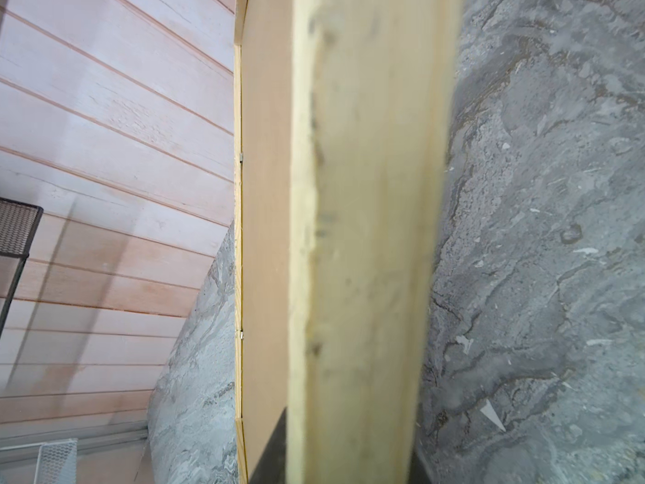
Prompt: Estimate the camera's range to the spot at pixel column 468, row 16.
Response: 30.5 cm.

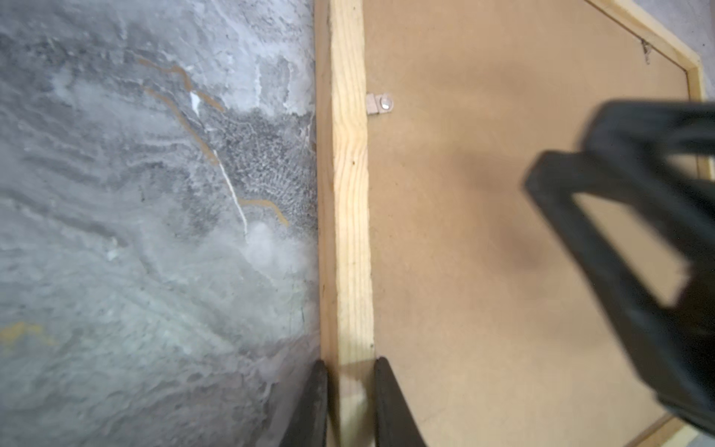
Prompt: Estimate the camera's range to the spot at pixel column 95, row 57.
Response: 8.0 cm.

